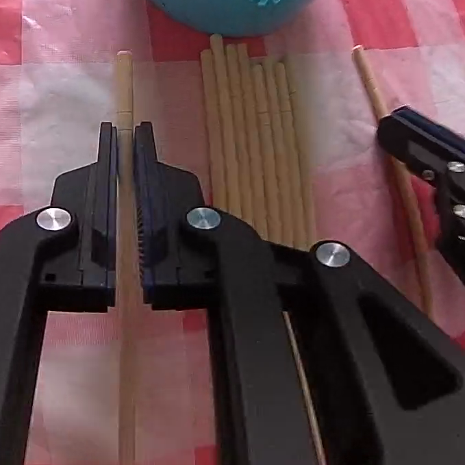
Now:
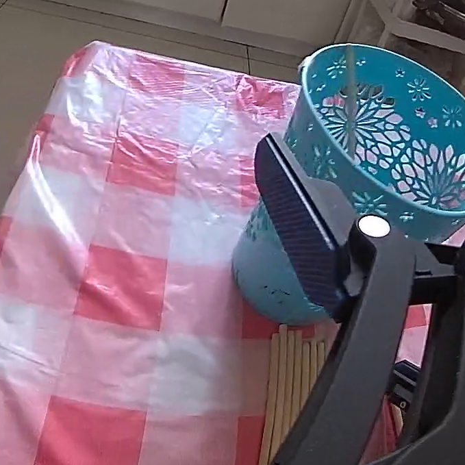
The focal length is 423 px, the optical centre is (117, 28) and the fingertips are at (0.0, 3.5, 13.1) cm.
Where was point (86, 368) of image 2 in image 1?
out of view
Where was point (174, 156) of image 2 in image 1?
out of view
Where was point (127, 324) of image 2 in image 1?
out of view
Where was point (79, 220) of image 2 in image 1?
out of view
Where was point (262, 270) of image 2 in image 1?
out of view
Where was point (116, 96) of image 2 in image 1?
out of view
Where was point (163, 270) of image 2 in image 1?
out of view
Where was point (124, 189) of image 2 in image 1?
out of view
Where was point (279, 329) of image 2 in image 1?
[210, 44]
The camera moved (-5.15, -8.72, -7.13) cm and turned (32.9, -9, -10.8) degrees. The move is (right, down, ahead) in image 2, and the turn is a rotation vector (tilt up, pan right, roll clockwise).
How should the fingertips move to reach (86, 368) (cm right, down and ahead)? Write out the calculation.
In image 1: out of view, so can't triangulate
Depth by eye ~ 18.4 cm
Right of the camera ~ -1.8 cm
Down from the camera ~ 19.6 cm
Offset = (right, down, depth) - fingertips = (-1.8, 19.6, 18.4) - (0.0, 3.5, 13.1) = (-1.8, 16.1, 5.3) cm
Between the fingers? no
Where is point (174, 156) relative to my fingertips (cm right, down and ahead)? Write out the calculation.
In image 1: out of view, so can't triangulate
Depth by eye ~ 34.0 cm
Right of the camera ~ 4.7 cm
Down from the camera ~ 10.7 cm
Offset = (right, down, depth) - fingertips = (4.7, 10.7, 34.0) - (0.0, 3.5, 13.1) = (4.7, 7.2, 20.9) cm
Between the fingers? no
